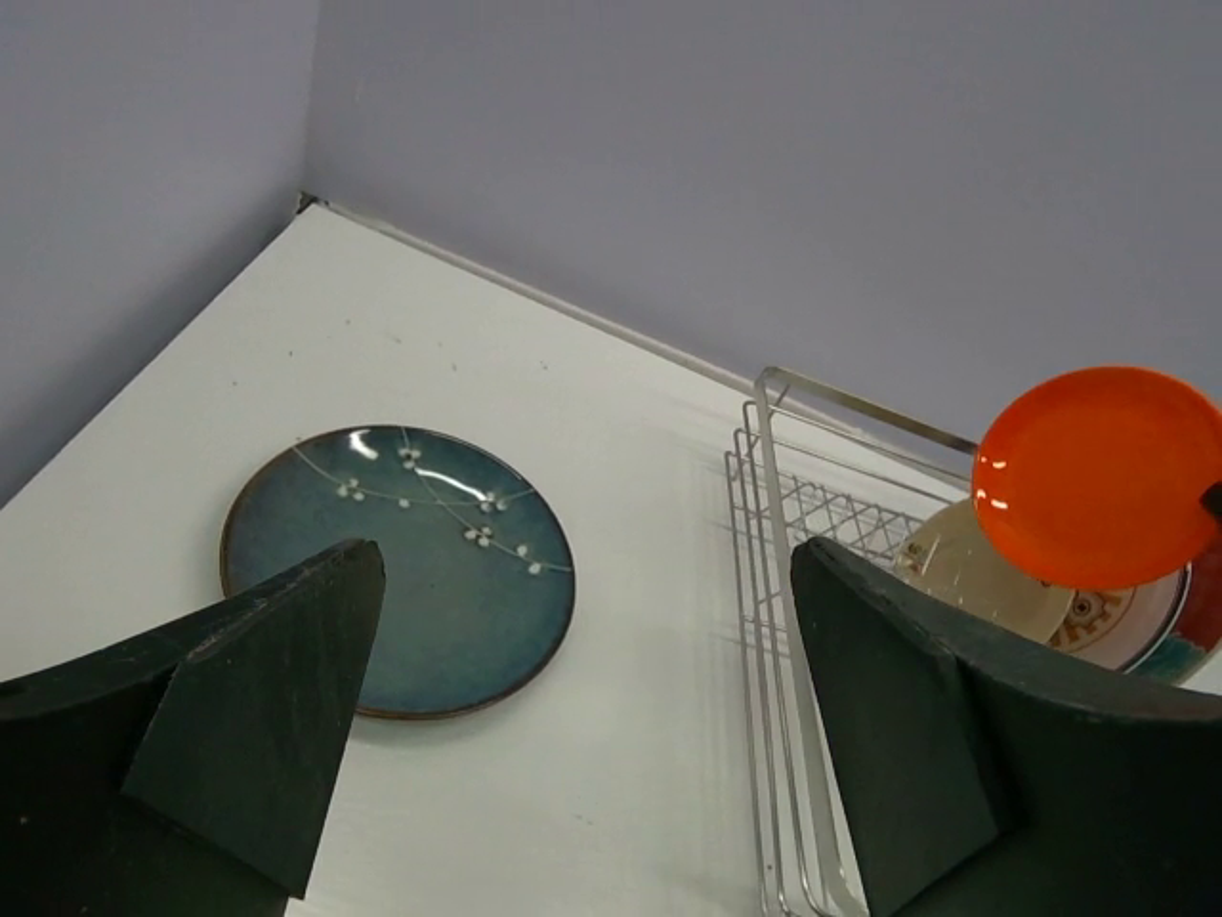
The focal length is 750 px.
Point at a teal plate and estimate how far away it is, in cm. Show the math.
Pixel: (401, 568)
Endpoints: (278, 454), (535, 674)
Size in pixels = √((535 - 278)² + (674 - 454)²) = 338 px
Real size ≈ 20.9 cm
Depth = focal length · real size / size in pixels = 750 · 20.9 / 338 = 46.4 cm
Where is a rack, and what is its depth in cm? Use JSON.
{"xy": [802, 516], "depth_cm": 65.0}
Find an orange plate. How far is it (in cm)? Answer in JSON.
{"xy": [1098, 474], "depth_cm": 47.9}
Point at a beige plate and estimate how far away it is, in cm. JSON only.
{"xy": [974, 574], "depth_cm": 59.4}
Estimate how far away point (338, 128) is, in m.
0.66
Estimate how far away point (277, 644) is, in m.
0.10
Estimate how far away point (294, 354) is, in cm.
54.8
